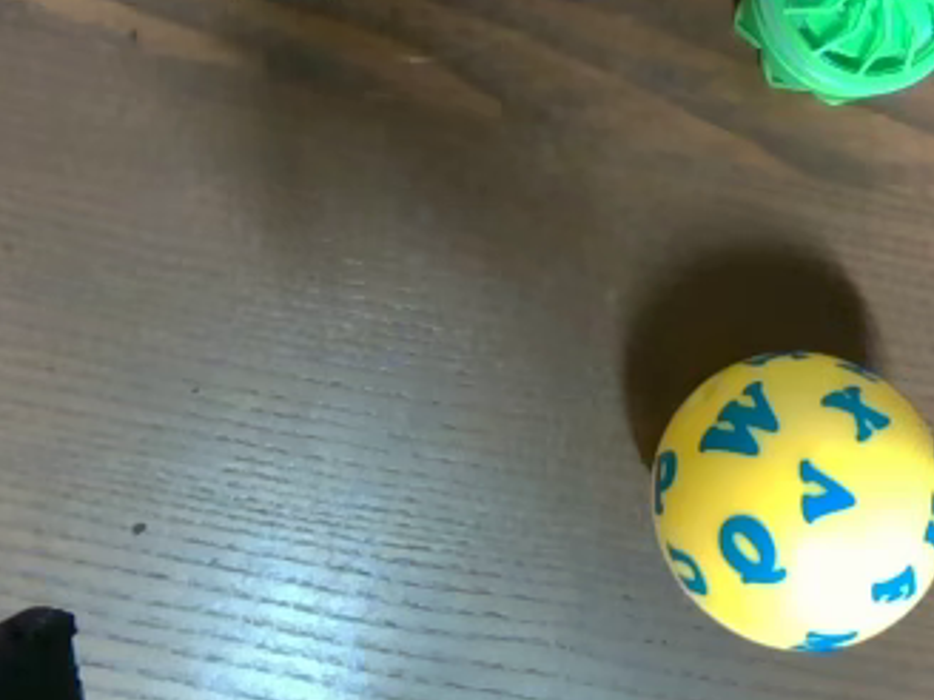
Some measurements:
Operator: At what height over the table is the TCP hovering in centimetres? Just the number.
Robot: 14.1
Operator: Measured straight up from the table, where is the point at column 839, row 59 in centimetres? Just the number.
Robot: 2.4
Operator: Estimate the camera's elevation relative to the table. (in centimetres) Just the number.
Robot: 23.2
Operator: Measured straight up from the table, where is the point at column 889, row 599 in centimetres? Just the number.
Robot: 6.1
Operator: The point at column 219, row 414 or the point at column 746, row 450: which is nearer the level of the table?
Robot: point at column 219, row 414
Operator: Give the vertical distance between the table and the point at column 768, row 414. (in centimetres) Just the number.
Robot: 5.2
